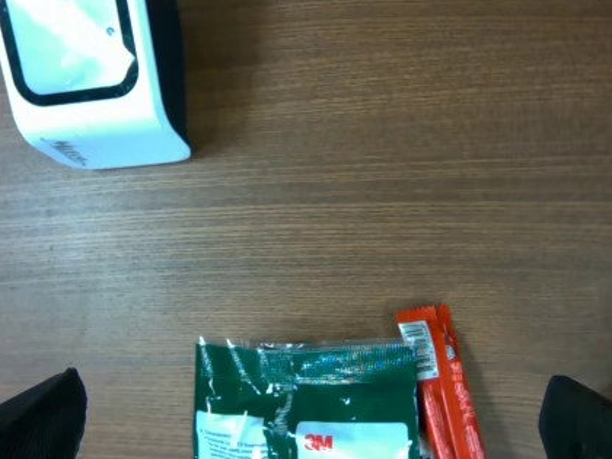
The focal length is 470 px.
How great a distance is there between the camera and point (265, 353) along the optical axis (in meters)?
0.280

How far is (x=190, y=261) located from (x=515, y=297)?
20.0 centimetres

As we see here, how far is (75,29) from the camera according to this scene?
24.5 centimetres

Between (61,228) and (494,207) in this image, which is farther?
(61,228)

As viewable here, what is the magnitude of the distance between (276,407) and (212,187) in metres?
0.140

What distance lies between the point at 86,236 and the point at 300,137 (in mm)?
158

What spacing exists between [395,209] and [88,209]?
0.667ft

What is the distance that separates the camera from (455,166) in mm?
284

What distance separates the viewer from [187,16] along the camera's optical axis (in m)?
0.318

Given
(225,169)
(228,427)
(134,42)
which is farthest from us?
(225,169)

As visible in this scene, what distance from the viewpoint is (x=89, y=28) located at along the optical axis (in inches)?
9.60

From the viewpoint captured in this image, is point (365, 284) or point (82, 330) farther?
point (82, 330)

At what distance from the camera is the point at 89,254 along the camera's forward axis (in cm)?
31.6

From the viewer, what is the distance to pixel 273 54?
0.307m

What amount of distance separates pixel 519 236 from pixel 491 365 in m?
0.077

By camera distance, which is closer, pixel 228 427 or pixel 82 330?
pixel 228 427

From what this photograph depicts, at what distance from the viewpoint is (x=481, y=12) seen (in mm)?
289

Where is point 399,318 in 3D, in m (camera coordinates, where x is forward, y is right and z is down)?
(0.276, 0.055, 0.052)

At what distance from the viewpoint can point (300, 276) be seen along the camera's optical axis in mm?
294

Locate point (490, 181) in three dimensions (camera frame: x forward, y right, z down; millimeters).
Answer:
(281, 110, -29)

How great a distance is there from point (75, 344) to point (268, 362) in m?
0.135

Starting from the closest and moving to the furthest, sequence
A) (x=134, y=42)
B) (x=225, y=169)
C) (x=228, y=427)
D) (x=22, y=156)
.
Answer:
(x=134, y=42) < (x=228, y=427) < (x=225, y=169) < (x=22, y=156)

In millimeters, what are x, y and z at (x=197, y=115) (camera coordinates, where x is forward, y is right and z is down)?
(312, -71, -75)
